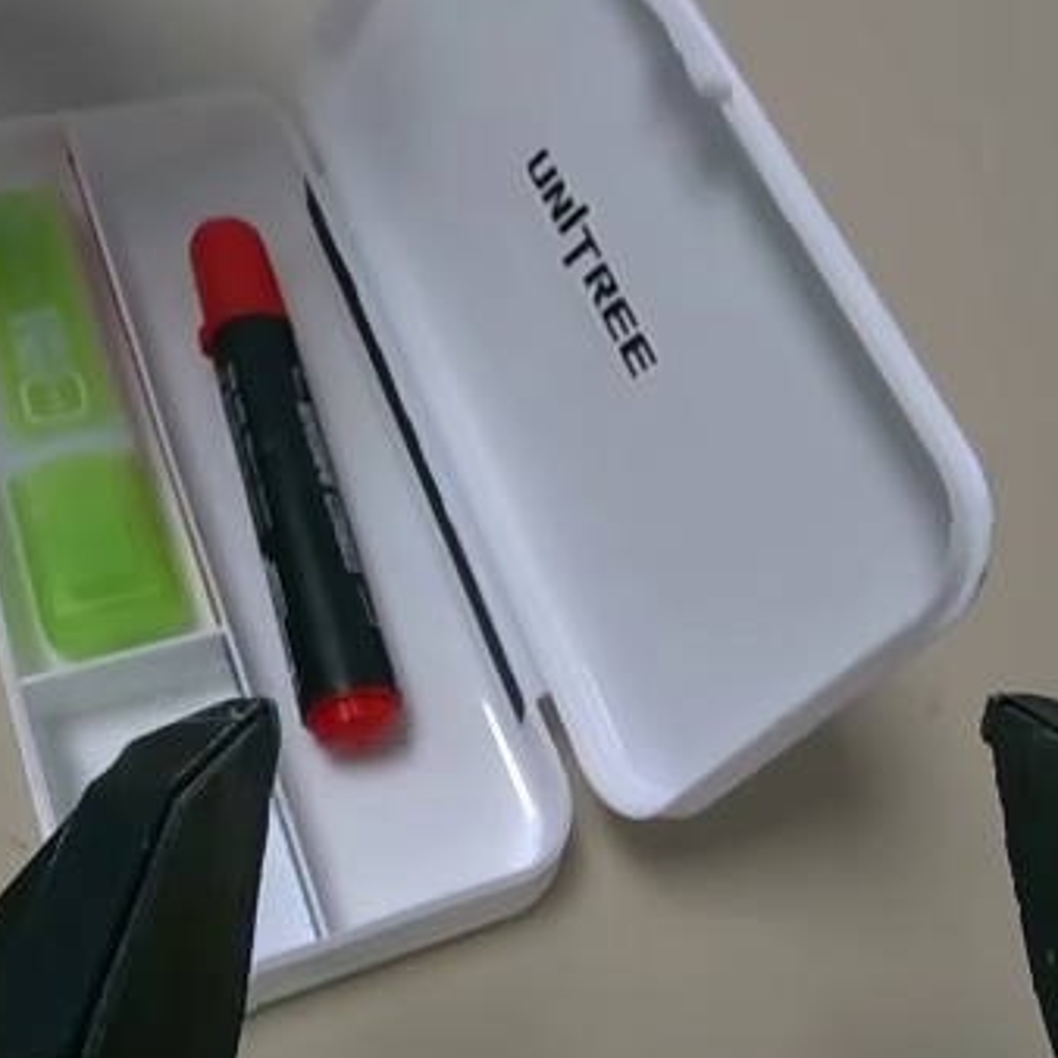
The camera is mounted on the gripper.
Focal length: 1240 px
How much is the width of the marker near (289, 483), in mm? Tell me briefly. The marker near (289, 483) is roughly 16mm across.
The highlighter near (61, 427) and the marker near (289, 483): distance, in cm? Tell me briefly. The highlighter near (61, 427) and the marker near (289, 483) sit about 4.5cm from each other.
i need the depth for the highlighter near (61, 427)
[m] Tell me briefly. The highlighter near (61, 427) has a depth from the camera of 0.231m.
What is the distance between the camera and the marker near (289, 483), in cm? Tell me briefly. The marker near (289, 483) sits 22.8cm from the camera.
